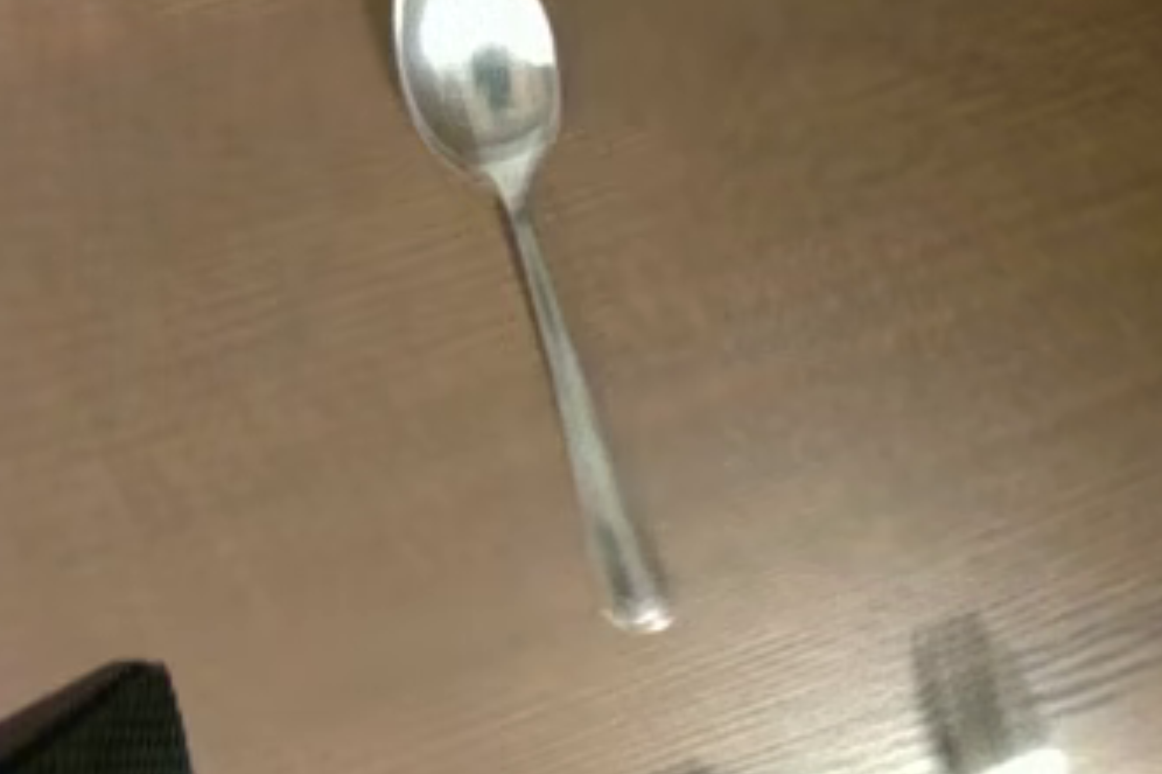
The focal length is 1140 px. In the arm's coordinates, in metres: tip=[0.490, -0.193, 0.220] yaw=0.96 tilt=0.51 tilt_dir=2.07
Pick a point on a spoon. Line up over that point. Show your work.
Spoon: pixel (481, 78)
Spot straight below the gripper: (524, 446)
Offset right in the picture ≈ -0.014 m
Offset up in the picture ≈ 0.097 m
Picture right, in the arm's axes = (cos(yaw), sin(yaw)) = (cos(0.96), sin(0.96)) = (0.574, 0.819)
Picture up, in the arm's axes = (-sin(yaw), cos(yaw)) = (-0.819, 0.574)
Move = offset right × picture right + offset up × picture up = -0.014 × (0.574, 0.819) + 0.097 × (-0.819, 0.574) = (-0.087, 0.044) m
Goal = tip + move = (0.490, -0.193) + (-0.087, 0.044) = (0.403, -0.149) m
Distance to move = √((-0.087)² + 0.044²) = 0.097 m
Lined up to begin with (within 0.02 m)? 0.097 ≥ 0.02, so no
